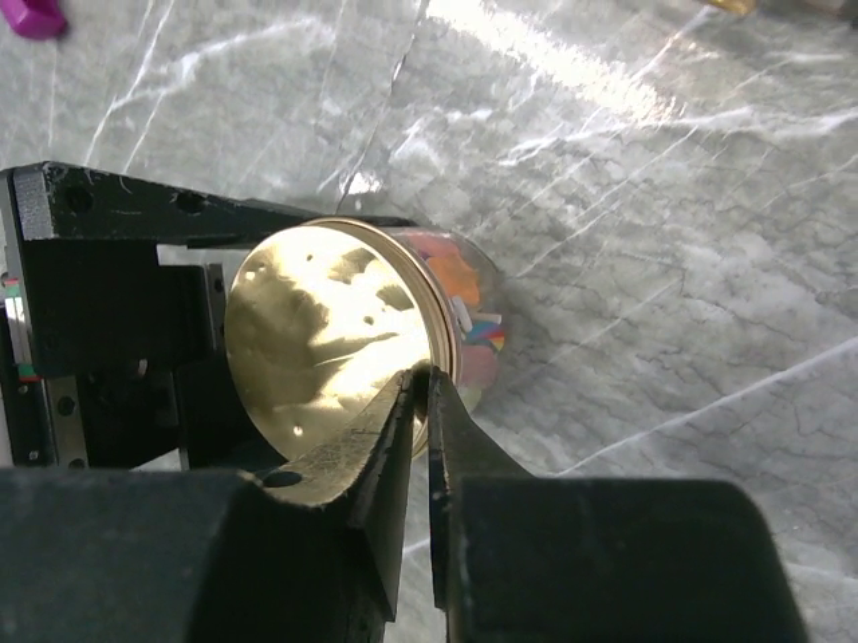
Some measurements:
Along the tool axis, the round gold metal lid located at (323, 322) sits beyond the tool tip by 0.02 meters.
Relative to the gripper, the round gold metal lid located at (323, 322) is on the left.
